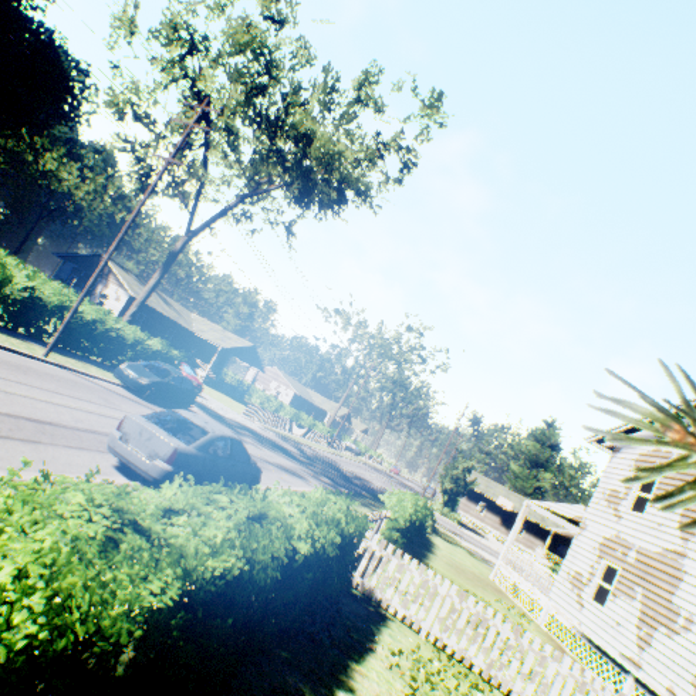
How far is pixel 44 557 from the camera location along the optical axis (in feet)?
7.55

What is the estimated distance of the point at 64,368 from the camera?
16.5 meters

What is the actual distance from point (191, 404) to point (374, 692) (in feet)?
61.3

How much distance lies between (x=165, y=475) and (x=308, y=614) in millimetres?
3982

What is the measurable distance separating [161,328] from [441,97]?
35.3 metres

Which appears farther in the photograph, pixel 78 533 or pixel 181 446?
pixel 181 446

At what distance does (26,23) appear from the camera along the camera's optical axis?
43.6 m

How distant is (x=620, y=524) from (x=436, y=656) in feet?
38.5

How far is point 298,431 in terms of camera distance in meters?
49.6

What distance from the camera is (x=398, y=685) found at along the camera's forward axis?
7162 mm

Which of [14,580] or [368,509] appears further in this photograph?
[368,509]

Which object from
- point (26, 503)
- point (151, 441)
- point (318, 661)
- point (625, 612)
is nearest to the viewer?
point (26, 503)

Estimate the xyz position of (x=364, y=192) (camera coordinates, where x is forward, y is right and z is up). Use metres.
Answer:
(28.89, 0.95, 9.84)

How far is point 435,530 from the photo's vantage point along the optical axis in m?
31.9

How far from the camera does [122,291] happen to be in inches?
1651

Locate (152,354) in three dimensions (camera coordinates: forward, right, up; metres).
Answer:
(25.40, -11.26, -0.37)

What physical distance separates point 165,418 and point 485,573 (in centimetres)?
2133

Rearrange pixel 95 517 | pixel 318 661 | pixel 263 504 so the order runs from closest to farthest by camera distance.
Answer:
pixel 95 517, pixel 263 504, pixel 318 661

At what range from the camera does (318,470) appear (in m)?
28.8

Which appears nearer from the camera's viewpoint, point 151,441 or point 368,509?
point 151,441

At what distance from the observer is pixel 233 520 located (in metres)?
4.61

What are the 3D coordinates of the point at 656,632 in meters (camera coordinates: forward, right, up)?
(13.93, 8.99, -8.34)

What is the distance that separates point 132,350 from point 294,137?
14.3 meters
